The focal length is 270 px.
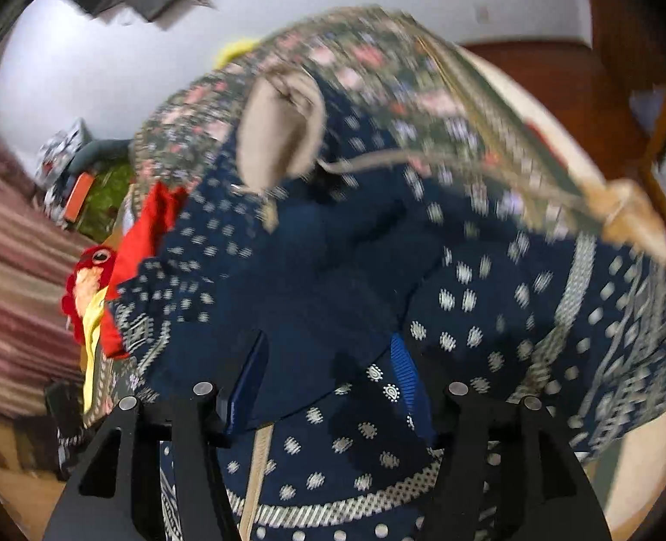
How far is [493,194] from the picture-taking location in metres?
0.172

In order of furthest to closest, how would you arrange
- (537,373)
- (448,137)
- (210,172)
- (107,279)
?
1. (107,279)
2. (210,172)
3. (448,137)
4. (537,373)

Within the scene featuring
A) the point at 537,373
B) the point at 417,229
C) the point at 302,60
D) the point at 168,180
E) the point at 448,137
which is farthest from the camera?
the point at 168,180

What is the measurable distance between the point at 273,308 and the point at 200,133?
442 mm

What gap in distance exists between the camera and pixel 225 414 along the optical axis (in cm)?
6.5

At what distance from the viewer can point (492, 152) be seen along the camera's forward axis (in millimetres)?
200

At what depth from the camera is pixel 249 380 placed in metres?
0.083

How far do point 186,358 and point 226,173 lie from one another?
195mm

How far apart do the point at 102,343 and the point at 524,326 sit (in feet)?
1.734

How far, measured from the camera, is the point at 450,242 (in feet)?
0.499

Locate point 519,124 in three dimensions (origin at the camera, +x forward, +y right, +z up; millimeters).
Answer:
(199, 200, 154)

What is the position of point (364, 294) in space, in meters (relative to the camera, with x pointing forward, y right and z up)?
(0.173, 0.020, -0.016)

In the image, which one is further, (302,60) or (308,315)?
(302,60)

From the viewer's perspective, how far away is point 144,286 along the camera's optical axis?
0.253 m

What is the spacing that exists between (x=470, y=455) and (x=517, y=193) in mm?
190

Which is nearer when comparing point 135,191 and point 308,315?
point 308,315

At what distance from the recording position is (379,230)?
17.7 cm

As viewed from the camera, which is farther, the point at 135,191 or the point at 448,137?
the point at 135,191

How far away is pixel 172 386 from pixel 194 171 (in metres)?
0.412

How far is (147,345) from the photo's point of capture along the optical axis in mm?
236

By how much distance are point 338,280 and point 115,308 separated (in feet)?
0.956

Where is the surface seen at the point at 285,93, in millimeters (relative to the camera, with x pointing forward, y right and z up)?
(271, -56, 216)

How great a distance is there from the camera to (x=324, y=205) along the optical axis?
0.185 m
